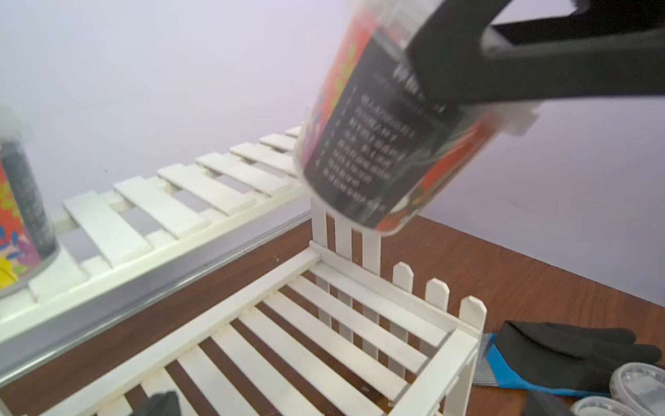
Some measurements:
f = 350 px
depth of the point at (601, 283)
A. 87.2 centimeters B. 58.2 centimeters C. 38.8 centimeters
B
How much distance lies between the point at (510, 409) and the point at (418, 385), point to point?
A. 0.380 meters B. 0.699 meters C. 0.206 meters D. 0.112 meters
C
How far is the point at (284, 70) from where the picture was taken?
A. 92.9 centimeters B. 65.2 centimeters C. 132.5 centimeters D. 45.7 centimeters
B
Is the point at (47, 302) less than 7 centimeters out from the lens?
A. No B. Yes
A
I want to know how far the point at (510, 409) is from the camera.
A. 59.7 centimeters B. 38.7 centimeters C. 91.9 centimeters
B
